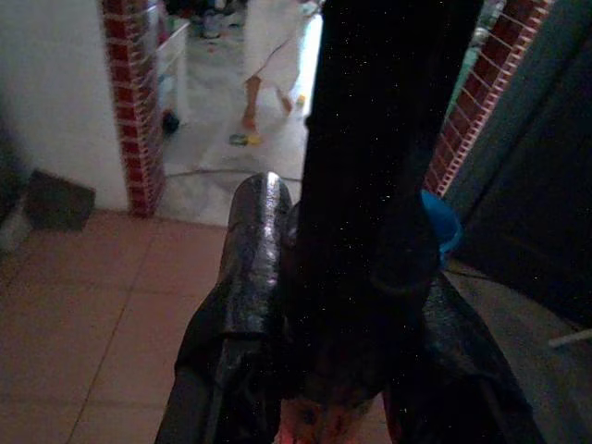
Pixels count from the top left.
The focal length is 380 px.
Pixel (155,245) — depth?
roughly 38.9 inches
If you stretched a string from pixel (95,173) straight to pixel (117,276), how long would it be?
roughly 11.2 inches
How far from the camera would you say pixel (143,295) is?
roughly 34.8 inches
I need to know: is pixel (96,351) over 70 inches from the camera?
no
